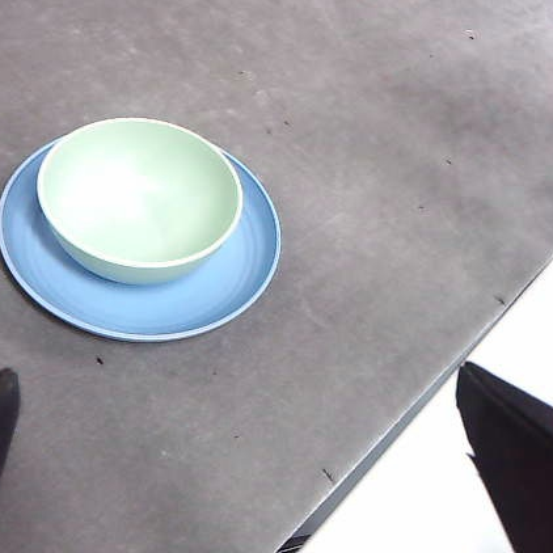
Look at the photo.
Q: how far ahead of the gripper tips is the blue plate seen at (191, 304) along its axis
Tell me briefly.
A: Estimated 26.8 centimetres.
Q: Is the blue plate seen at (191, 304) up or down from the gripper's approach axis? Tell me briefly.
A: Go down.
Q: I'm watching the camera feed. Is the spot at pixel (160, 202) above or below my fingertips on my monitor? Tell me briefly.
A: The spot at pixel (160, 202) appears above the fingertips in the photo.
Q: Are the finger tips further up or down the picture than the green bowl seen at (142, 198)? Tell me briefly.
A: The finger tips are further down in the picture.
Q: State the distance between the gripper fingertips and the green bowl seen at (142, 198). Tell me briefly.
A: Around 36.2 centimetres, I'd say.
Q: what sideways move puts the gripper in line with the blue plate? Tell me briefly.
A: Should be 3.5 centimetres left.
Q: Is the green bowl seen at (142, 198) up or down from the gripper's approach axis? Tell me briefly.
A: You'd move down.
